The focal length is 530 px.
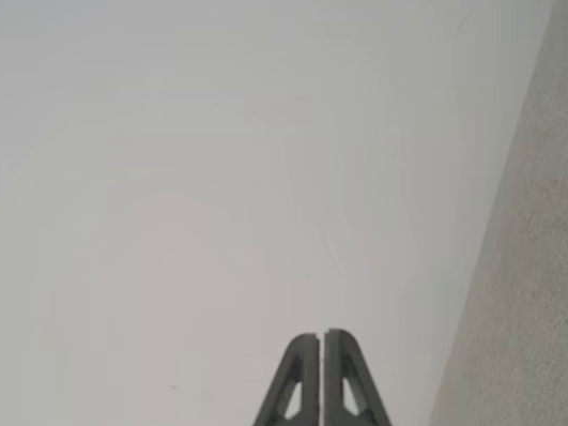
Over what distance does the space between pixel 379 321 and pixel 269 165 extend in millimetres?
232

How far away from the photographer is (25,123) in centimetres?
51.3

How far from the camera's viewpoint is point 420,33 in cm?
51.8

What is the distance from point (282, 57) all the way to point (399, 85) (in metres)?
0.120

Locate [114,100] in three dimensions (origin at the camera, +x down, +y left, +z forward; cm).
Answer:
(-10.5, 15.7, 51.2)

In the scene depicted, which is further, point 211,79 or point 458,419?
point 211,79

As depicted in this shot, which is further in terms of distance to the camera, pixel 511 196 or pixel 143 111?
pixel 143 111

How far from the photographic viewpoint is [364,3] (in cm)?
50.8

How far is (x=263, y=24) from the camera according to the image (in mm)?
512

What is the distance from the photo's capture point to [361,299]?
2.008 ft

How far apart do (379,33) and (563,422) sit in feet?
1.281

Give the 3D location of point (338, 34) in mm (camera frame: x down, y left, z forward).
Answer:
(-170, -53, 519)

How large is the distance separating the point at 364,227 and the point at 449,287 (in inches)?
5.65

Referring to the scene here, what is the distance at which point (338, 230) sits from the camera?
1.898 ft

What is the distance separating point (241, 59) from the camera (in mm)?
520

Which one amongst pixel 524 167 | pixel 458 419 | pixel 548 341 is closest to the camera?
pixel 548 341

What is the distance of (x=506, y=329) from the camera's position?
324mm

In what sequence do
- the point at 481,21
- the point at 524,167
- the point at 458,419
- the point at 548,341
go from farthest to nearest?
the point at 481,21 → the point at 458,419 → the point at 524,167 → the point at 548,341

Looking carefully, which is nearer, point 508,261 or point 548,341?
point 548,341

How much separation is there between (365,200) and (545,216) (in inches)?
11.24

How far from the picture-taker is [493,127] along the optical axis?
56.1 centimetres

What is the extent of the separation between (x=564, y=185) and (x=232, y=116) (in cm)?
33.7

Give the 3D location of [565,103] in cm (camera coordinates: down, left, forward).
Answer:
(-6.0, -15.4, 28.7)
